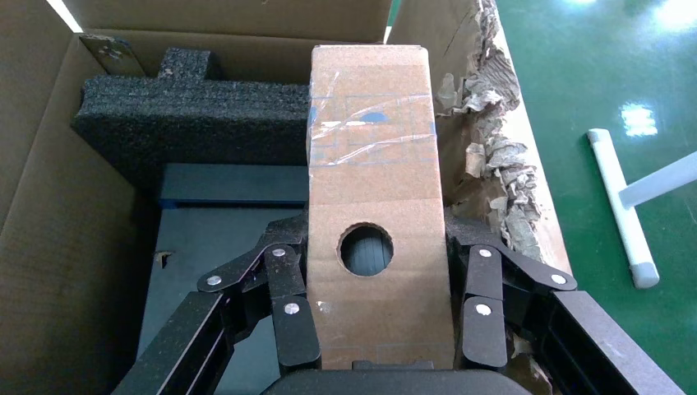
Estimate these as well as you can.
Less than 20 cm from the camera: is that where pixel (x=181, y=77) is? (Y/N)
N

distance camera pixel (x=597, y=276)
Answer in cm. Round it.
125 cm

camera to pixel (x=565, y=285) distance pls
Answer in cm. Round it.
10 cm

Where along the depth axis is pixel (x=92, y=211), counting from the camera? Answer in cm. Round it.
33 cm

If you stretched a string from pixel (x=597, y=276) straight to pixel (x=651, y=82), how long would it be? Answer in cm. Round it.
100 cm

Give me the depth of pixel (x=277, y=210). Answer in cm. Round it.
38 cm

